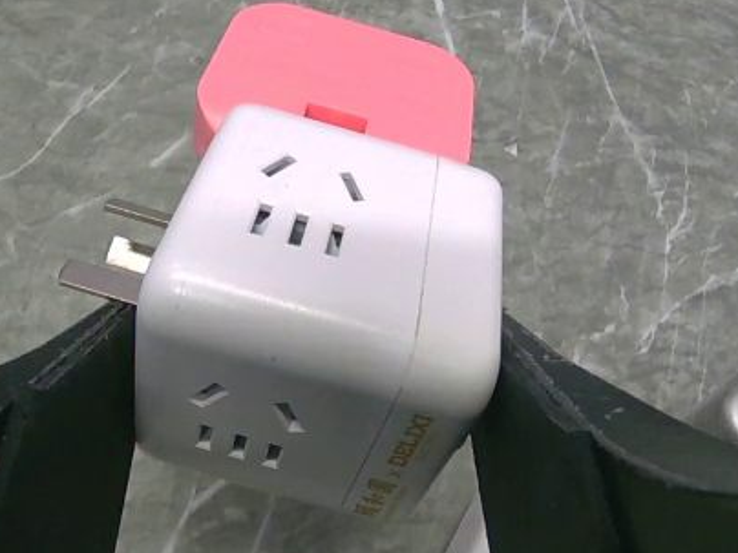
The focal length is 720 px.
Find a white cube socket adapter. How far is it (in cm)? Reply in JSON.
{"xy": [318, 322], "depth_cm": 10.7}
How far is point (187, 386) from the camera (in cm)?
11.6
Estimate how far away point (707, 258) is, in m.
0.409
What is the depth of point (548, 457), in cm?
8.8
